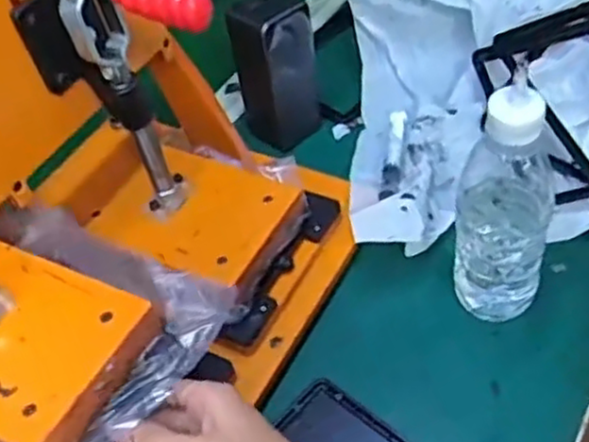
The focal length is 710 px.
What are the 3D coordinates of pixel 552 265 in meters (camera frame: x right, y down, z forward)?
(0.203, 0.035, 0.541)

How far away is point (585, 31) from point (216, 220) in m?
0.354

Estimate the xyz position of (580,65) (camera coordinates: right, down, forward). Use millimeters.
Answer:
(252, -137, 616)

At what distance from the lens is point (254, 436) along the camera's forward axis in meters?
0.374

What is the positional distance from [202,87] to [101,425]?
0.287 meters

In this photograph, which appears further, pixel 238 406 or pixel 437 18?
pixel 437 18

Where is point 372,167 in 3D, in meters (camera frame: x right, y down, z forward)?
(0.067, -0.046, 0.612)

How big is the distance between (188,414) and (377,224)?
19.5 cm

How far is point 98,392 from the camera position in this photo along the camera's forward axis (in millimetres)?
399

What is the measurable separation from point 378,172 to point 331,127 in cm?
9.6

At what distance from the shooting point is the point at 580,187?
0.563m

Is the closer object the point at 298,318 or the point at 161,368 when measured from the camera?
the point at 161,368

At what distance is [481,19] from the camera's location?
62.9 cm

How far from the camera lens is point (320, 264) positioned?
540 millimetres

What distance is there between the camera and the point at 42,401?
1.267ft

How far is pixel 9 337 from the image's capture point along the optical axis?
1.372 feet

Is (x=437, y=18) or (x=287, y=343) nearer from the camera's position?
(x=287, y=343)

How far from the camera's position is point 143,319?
0.418 m

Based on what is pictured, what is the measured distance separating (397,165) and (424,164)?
0.031 m

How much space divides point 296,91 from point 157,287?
0.862 feet

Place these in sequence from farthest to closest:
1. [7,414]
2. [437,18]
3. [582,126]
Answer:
[437,18]
[582,126]
[7,414]

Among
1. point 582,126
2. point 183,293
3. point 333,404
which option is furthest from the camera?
point 582,126

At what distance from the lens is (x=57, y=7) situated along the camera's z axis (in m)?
0.430
